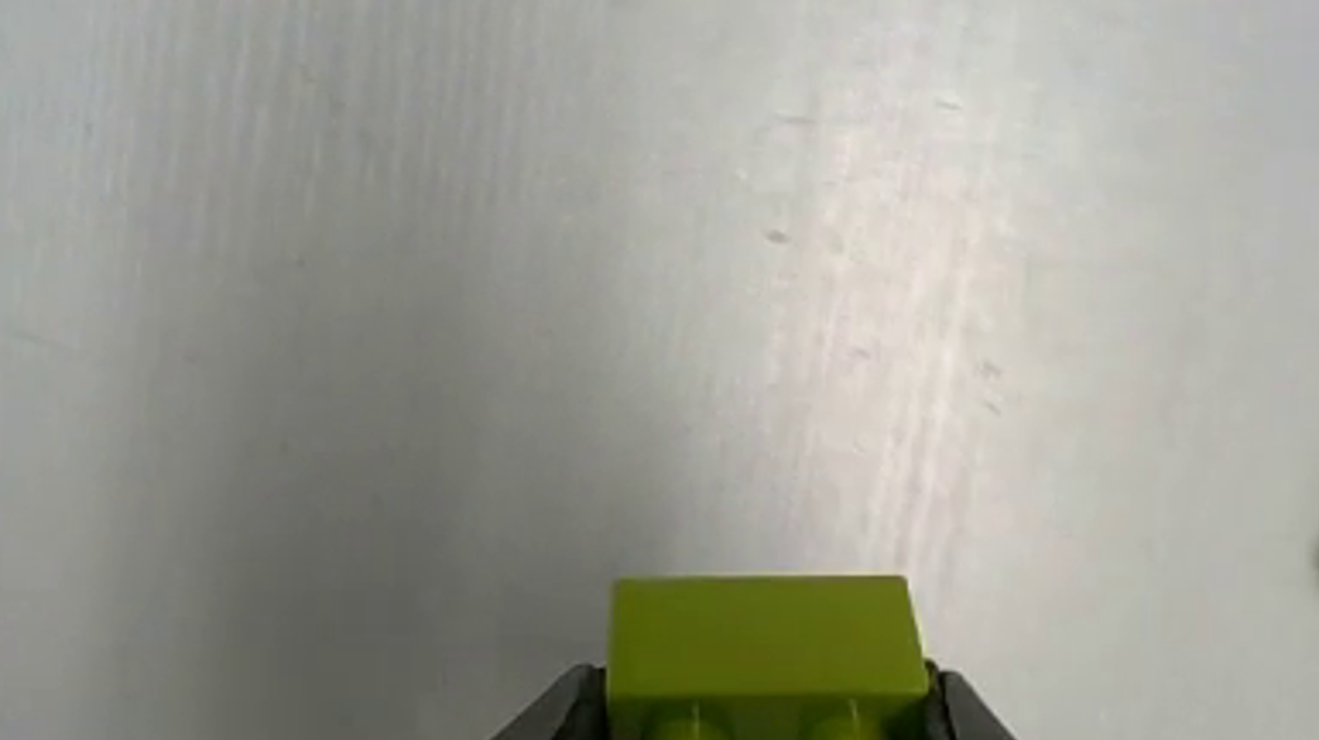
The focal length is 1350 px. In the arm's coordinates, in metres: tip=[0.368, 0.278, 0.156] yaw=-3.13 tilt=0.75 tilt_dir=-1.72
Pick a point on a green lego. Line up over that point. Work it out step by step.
Green lego: pixel (762, 697)
Spot straight below the gripper: (769, 703)
Error right in the image: about -0.002 m
Error up in the image: about 0.005 m
Image right, in the arm's axes = (cos(yaw), sin(yaw)) = (cos(-3.13), sin(-3.13)) = (-1.000, -0.012)
Image up, in the arm's axes = (-sin(yaw), cos(yaw)) = (0.012, -1.000)
Move = error right * image right + error up * image up = -0.002 * (-1.000, -0.012) + 0.005 * (0.012, -1.000) = (0.002, -0.005) m
Target = tip + move = (0.368, 0.278) + (0.002, -0.005) = (0.370, 0.273) m
Distance to move = sqrt(0.002^2 + (-0.005)^2) = 0.005 m
Lined up before moving (within 0.02 m)? 0.005 < 0.02, so yes
